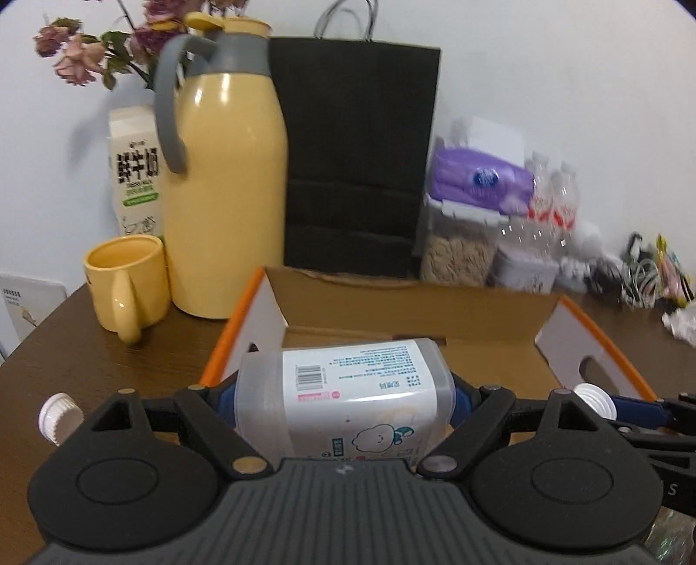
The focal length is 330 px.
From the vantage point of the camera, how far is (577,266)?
517mm

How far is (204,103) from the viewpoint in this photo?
235mm

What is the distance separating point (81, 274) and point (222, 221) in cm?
61.0

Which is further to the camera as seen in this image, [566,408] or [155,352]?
[155,352]

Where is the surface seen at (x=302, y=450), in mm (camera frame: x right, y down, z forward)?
(-15, 56, 103)

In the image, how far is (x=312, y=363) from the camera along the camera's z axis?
113mm

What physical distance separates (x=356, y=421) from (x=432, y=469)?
4.7 centimetres

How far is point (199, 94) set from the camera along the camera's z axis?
0.765 feet

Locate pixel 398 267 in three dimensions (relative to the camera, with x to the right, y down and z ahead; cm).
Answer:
(7.3, -3.2, 44.9)

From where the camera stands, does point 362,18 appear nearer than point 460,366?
No

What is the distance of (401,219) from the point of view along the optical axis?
0.423 m

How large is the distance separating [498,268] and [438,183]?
0.544ft

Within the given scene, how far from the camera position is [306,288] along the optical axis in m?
0.301

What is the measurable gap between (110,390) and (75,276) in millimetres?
615

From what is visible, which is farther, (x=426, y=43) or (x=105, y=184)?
(x=105, y=184)

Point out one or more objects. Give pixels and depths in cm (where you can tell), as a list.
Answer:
- held cap (594, 398)
- black paper bag (357, 157): 39.2 cm
- open cardboard box (413, 300): 31.0 cm
- yellow jug (226, 196): 27.7 cm
- translucent plastic container (361, 383): 10.7 cm
- yellow mug (126, 283): 24.7 cm

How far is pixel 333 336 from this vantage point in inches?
12.76

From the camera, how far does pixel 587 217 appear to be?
1.700 feet
